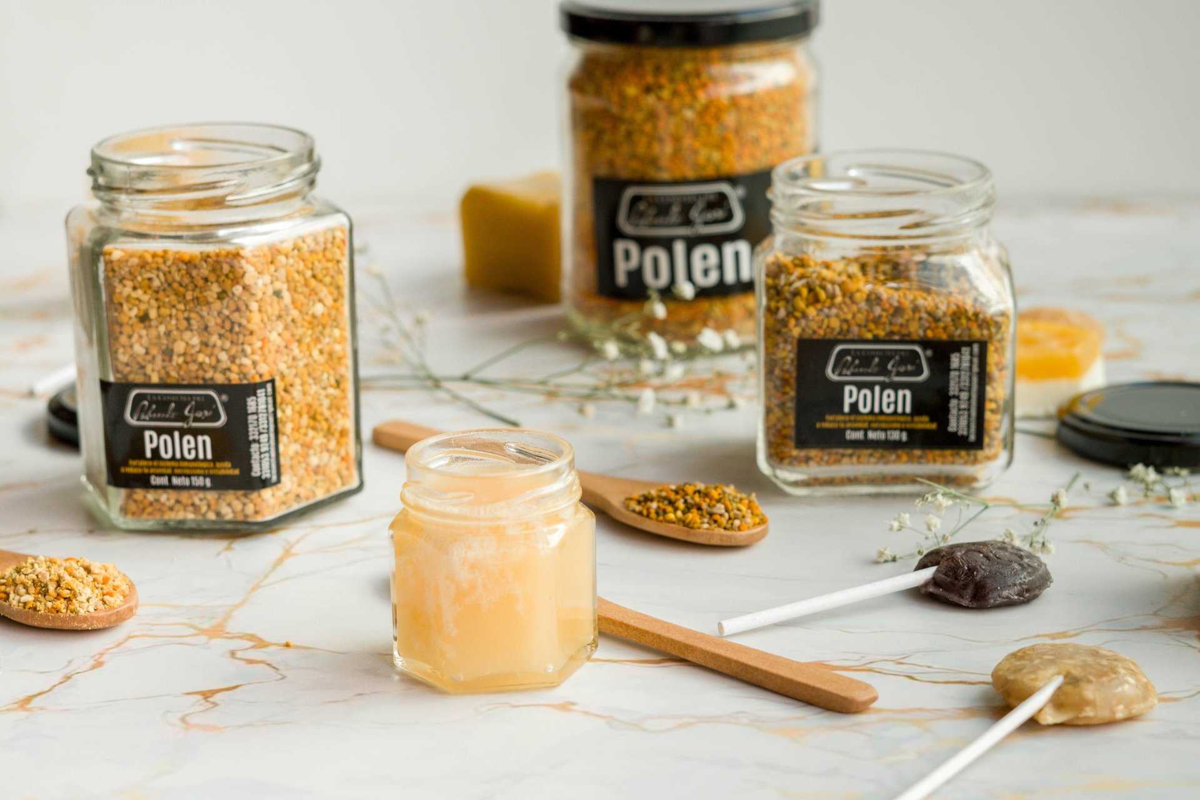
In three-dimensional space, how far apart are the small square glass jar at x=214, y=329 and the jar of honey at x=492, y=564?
4.6 inches
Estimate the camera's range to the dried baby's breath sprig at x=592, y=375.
27.1 inches
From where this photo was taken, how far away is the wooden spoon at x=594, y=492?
22.3 inches
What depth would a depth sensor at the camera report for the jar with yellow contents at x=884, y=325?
21.7 inches
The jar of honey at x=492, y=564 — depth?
18.2 inches
